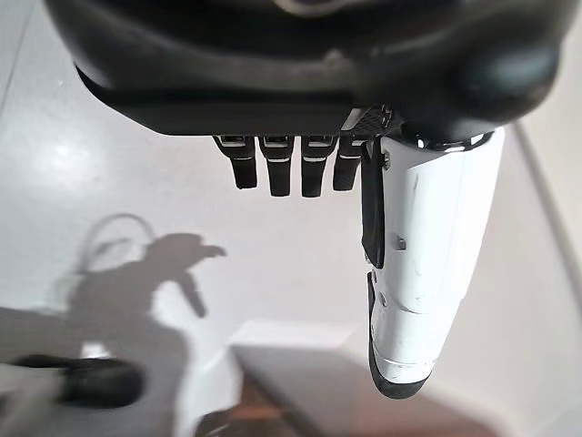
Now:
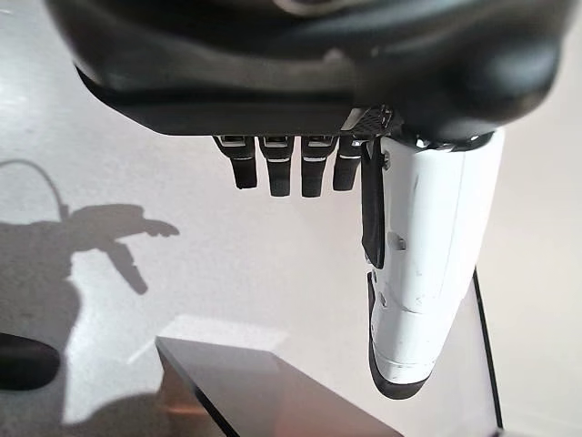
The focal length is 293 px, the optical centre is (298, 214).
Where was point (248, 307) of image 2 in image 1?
[309, 308]
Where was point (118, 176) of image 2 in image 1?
[172, 203]
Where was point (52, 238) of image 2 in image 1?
[127, 266]
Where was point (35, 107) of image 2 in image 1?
[96, 158]
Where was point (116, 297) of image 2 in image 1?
[187, 311]
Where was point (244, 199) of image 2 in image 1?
[286, 205]
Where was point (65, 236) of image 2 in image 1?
[137, 263]
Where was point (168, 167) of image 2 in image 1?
[213, 187]
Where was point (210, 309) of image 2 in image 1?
[272, 313]
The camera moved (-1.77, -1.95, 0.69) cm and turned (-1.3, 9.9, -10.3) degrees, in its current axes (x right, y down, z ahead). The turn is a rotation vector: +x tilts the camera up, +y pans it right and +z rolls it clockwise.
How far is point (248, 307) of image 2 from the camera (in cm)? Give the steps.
Same point in image 1: (309, 308)
Lens distortion: small
Corrected for the turn = (309, 308) rotated by (1.3, -9.9, 10.3) degrees = (242, 298)
Parallax in y = 298 - 307 = -9 px, too small to triangulate
Estimated depth ≈ 70.5 cm
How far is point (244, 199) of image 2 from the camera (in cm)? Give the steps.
Same point in image 1: (286, 205)
Lens distortion: small
Corrected for the turn = (286, 205) rotated by (1.3, -9.9, 10.3) degrees = (237, 191)
Parallax in y = 191 - 199 = -8 px, too small to triangulate
Estimated depth ≈ 74.9 cm
